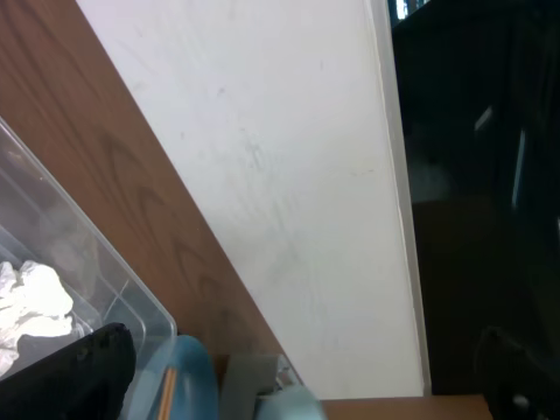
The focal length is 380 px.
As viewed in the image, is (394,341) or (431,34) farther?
(394,341)

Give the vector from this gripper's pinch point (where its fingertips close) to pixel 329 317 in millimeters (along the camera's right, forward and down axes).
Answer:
(117, 824, 229)

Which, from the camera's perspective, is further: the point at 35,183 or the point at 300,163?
the point at 300,163

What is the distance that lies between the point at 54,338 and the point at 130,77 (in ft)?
1.215

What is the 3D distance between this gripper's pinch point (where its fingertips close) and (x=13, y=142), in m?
0.276

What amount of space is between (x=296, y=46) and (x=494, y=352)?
1.640ft

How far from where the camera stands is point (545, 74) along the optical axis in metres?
0.510

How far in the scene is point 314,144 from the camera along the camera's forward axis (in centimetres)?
60.8

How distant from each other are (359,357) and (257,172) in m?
0.663

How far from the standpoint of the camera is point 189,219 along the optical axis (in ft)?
2.254

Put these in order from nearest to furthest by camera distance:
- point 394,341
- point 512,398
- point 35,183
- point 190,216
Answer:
1. point 512,398
2. point 35,183
3. point 190,216
4. point 394,341

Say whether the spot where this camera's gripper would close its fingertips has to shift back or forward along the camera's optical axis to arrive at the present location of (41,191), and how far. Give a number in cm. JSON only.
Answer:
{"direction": "forward", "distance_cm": 21.1}

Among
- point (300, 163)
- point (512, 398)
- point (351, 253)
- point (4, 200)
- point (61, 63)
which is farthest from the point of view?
point (351, 253)

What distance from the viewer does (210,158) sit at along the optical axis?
2.118 ft

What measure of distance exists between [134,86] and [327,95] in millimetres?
286

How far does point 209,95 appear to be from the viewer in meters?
0.571

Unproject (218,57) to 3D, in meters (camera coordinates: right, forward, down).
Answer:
(-0.084, 0.532, -0.212)

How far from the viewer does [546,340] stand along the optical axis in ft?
3.036

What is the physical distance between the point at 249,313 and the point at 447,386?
69.5cm

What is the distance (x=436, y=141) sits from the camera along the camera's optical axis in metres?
0.592

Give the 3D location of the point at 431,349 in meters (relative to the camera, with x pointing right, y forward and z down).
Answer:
(0.405, 0.985, 0.373)

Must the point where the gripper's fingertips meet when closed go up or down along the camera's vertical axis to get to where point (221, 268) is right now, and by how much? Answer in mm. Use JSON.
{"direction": "down", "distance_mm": 85}

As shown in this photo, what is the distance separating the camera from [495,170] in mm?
617

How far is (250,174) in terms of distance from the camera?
0.659m

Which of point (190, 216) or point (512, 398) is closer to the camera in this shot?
point (512, 398)

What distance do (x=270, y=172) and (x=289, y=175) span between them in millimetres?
34

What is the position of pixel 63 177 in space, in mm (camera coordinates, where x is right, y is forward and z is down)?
(-246, 446, -37)
